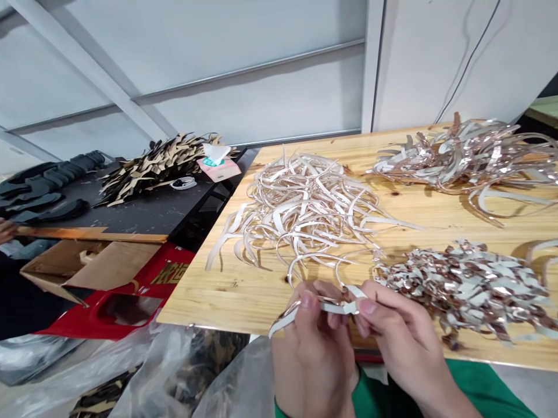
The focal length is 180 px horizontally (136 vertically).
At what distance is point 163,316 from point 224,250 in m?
0.17

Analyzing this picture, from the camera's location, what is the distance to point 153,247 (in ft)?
1.99

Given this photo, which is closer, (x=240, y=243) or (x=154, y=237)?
(x=240, y=243)

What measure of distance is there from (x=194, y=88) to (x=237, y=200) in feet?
2.01

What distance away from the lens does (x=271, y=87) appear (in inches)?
26.48

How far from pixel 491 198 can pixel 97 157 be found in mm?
1630

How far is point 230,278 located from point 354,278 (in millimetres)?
221

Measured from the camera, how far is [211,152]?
581mm

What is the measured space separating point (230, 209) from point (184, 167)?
1.080ft

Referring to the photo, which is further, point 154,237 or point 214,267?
point 154,237

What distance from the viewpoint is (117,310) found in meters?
1.22

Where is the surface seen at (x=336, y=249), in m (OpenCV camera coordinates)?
(0.105, 0.100, 0.328)

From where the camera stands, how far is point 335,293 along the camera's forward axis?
0.19 meters

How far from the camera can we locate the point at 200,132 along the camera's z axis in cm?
77.1

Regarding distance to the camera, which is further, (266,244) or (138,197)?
(138,197)

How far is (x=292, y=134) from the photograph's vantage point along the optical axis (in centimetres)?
78.3

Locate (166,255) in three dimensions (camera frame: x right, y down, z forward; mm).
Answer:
(-404, 229, 710)

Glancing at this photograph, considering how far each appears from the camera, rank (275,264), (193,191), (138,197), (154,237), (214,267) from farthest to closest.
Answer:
(138,197) → (193,191) → (154,237) → (214,267) → (275,264)

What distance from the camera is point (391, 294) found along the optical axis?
15.8 cm

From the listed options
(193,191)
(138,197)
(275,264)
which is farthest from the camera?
(138,197)

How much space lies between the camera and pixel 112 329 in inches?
33.21

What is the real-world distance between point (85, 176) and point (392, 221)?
53.53 inches

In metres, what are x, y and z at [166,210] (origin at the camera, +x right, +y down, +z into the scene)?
(-0.313, 0.008, 0.550)
